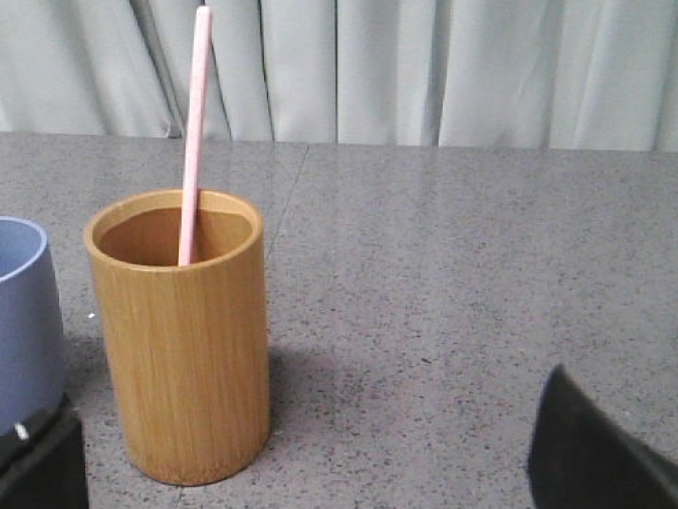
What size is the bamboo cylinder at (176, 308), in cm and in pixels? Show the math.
Physical size ≈ 14.9 cm
Opposite edges: (171, 190), (184, 484)
Size in the image = sqrt((184 - 171)^2 + (484 - 190)^2) = 294 px
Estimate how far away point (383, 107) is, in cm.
72.2
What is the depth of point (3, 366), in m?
0.346
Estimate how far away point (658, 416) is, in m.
0.379
